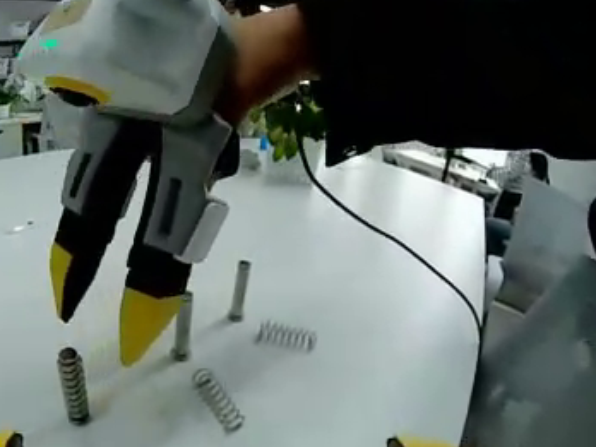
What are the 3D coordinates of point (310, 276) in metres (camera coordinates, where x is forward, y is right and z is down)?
(0.449, 0.017, 0.065)

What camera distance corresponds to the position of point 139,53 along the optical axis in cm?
10.7

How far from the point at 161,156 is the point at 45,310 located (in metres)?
0.224

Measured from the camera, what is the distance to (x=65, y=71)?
0.327ft

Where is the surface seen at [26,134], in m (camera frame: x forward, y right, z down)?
(2.265, -2.119, -0.819)

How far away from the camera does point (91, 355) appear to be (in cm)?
23.2

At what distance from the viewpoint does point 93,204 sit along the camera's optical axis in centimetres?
16.8

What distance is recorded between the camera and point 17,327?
22.9cm

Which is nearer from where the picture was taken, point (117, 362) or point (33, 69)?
point (33, 69)

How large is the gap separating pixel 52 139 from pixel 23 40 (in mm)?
3035

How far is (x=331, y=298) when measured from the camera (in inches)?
16.00

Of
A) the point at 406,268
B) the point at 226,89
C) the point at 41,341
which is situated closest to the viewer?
the point at 226,89

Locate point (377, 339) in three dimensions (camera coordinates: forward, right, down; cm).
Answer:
(34.7, 8.4, 11.3)

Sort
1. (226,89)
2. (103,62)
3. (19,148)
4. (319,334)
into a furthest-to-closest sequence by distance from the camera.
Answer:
1. (19,148)
2. (319,334)
3. (226,89)
4. (103,62)

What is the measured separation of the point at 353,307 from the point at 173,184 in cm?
29.4

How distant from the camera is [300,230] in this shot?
60.9 centimetres

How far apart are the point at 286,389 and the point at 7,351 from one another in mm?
227

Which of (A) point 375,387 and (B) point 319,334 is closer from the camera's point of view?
(A) point 375,387

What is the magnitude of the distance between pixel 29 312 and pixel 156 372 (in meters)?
0.142

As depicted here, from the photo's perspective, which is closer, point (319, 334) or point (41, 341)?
point (41, 341)

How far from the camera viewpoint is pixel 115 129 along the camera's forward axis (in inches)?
6.44

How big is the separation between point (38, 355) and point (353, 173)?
4.110ft

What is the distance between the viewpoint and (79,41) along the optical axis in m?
0.095
